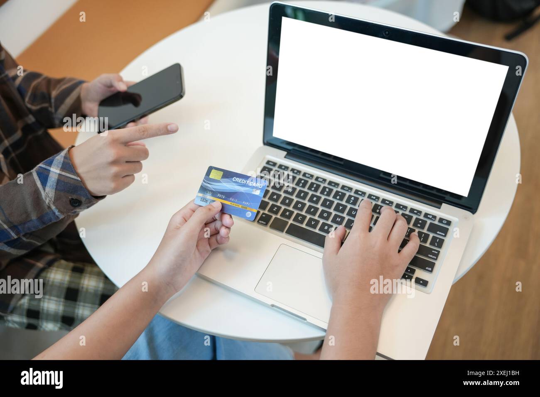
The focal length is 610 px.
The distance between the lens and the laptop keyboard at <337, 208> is 857 mm.
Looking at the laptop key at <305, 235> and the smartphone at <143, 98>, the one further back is the smartphone.
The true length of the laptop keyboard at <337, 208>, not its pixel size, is 280 mm.
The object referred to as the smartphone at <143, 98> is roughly 152 mm long.
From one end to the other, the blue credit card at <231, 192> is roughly 83 mm.
